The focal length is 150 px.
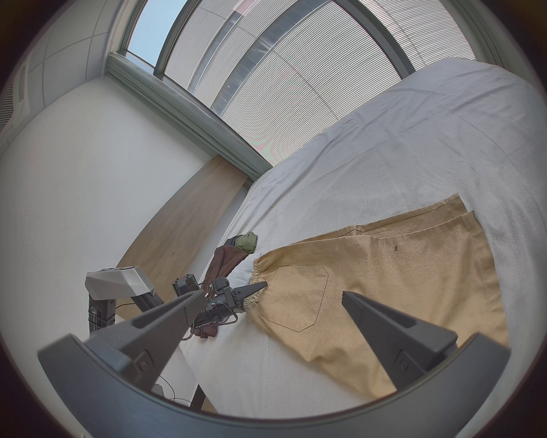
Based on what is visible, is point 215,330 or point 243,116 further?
point 243,116

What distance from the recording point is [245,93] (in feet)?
3.119

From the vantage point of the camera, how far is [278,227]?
53.7cm

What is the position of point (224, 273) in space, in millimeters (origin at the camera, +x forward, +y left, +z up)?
(516, 179, -199)

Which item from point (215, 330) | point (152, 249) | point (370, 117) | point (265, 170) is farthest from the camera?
point (265, 170)

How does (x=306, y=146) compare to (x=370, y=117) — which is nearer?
(x=370, y=117)

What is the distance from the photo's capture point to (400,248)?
0.174 metres

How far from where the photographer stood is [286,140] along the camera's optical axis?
116.8 cm

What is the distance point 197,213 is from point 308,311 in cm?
105.5

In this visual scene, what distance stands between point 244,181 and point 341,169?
43.87 inches

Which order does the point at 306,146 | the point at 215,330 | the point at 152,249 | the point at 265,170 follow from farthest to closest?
1. the point at 265,170
2. the point at 306,146
3. the point at 152,249
4. the point at 215,330

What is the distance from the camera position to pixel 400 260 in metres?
0.166

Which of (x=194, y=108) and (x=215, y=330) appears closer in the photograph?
(x=215, y=330)

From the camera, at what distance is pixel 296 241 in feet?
1.339

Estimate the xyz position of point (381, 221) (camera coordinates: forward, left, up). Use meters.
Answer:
(0.230, -0.194, -0.003)

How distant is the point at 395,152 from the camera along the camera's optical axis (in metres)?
0.292

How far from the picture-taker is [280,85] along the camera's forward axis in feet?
2.814

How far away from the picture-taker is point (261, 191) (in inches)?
40.30

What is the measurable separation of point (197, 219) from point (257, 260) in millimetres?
833

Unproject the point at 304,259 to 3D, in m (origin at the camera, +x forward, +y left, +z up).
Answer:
(0.293, -0.064, -0.081)

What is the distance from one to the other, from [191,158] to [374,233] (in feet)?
4.895

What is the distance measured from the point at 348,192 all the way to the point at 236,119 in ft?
4.071

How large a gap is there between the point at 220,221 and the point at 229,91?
1.096 m
